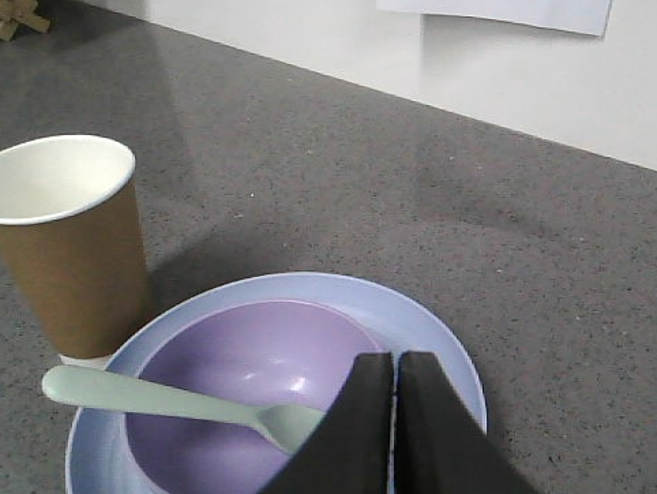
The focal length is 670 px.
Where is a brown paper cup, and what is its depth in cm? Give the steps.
Pixel: (38, 197)
Endpoints: (23, 143), (141, 324)
Size in the image = √((141 - 23)² + (324 - 143)²) = 216 px
True size ≈ 13.0 cm
Distance = focal length · true size / size in the image = 670 · 13.0 / 216 = 40.3 cm
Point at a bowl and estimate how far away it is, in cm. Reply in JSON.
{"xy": [263, 351], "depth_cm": 40.6}
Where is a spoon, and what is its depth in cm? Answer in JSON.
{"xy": [75, 385], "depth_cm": 32.5}
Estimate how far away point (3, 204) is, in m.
0.395
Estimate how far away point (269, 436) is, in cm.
35.7
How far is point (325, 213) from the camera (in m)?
0.583
